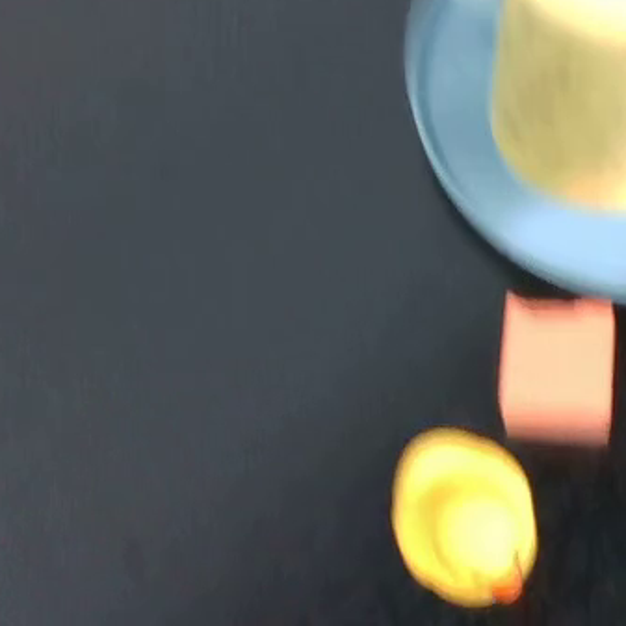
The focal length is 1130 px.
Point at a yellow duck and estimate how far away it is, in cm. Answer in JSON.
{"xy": [463, 519], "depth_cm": 38.5}
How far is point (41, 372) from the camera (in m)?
0.456
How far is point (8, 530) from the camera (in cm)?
42.7
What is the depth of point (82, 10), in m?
0.541
